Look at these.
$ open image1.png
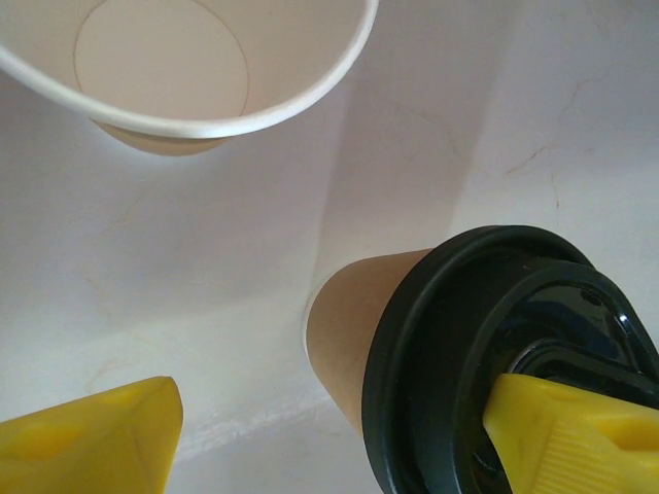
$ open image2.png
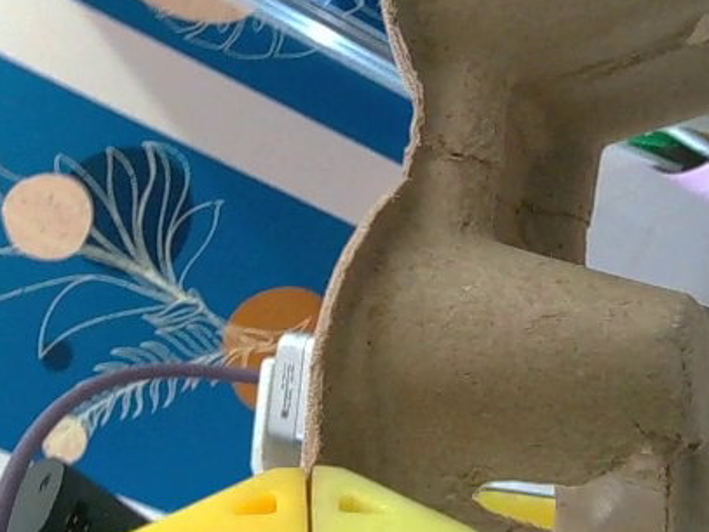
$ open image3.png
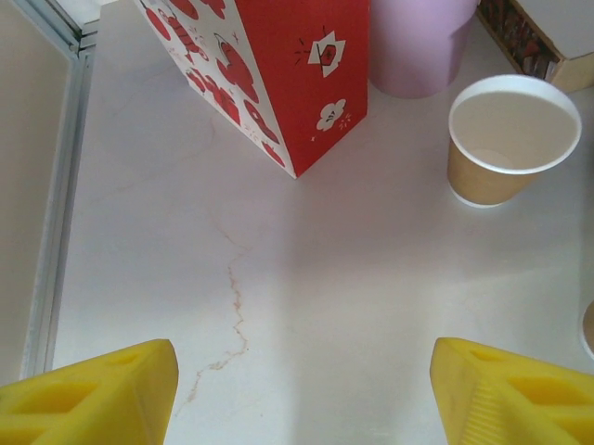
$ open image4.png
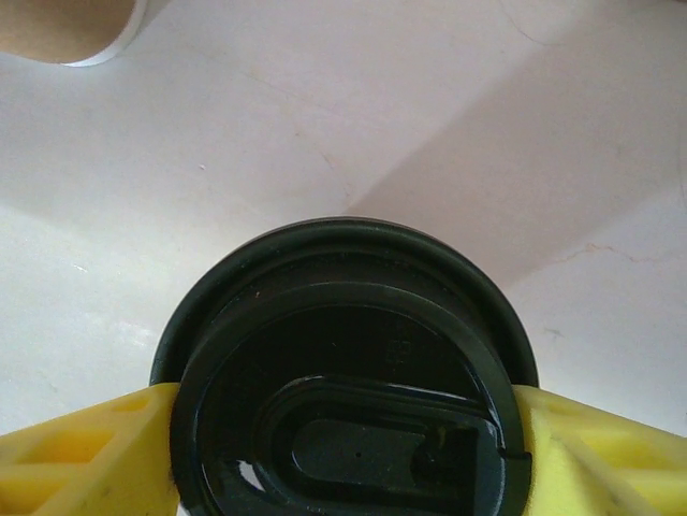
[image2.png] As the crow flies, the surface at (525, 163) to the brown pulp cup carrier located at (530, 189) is 0.007 m.
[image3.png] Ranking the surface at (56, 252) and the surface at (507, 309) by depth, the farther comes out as the surface at (56, 252).
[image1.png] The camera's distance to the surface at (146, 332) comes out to 0.155 m.
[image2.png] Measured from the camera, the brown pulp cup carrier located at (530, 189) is 0.149 m away.
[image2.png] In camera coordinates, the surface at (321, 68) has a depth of 0.927 m.
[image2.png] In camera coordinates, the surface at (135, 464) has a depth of 0.757 m.
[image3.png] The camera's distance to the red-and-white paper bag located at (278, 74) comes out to 0.263 m.
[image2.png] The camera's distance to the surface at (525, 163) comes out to 0.145 m.
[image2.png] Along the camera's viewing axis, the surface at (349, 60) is 0.937 m out.
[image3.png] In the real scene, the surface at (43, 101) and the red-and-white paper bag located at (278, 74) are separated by 0.449 m, point to point.
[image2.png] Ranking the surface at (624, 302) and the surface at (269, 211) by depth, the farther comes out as the surface at (269, 211).
